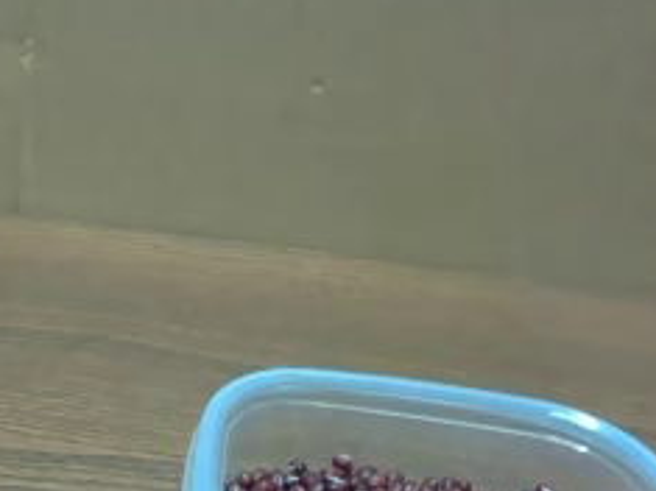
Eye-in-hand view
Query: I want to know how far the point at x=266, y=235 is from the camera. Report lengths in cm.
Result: 62.6 centimeters
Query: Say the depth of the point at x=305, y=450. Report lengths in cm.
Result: 34.8 centimeters
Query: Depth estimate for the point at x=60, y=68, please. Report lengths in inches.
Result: 22.7 inches
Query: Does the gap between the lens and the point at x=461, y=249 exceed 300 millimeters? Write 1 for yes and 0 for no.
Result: 1
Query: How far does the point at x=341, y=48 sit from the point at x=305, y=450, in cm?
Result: 30.8 centimeters
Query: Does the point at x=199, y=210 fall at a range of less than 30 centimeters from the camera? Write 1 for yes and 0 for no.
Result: 0
